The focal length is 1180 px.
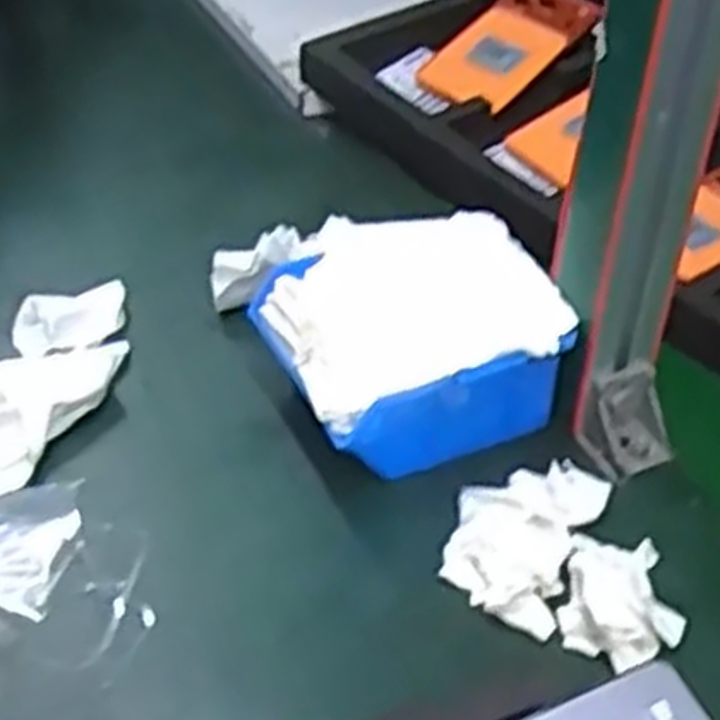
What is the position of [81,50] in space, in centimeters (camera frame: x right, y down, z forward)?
(-21.7, -24.1, 92.3)

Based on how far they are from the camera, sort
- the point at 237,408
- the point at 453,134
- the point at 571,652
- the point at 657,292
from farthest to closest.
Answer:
the point at 453,134 > the point at 237,408 > the point at 657,292 > the point at 571,652

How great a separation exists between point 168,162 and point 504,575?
43.8 cm

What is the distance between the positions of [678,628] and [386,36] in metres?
0.517

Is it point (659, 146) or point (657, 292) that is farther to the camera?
point (657, 292)

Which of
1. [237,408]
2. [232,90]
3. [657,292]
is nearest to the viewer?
[657,292]

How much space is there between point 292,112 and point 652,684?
551 mm

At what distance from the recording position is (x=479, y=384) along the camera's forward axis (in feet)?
1.873

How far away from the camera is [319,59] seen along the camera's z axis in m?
0.854

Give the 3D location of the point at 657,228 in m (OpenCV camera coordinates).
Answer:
(0.141, -0.062, 0.551)

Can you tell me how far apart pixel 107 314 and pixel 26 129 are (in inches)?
9.03

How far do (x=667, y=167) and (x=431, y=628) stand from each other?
0.232 m

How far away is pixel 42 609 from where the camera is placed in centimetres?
53.1

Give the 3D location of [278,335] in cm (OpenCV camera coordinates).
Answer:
(-4.2, -1.3, 61.0)

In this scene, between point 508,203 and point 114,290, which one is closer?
point 114,290

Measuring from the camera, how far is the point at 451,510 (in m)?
0.566

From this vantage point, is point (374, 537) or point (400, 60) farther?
point (400, 60)

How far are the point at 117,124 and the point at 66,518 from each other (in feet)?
1.262

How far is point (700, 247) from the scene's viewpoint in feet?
2.397

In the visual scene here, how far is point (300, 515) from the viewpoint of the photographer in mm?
597

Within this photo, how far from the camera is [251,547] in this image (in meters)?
0.579

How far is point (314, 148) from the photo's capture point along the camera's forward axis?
85.5 cm

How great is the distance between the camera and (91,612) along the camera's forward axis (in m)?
0.526
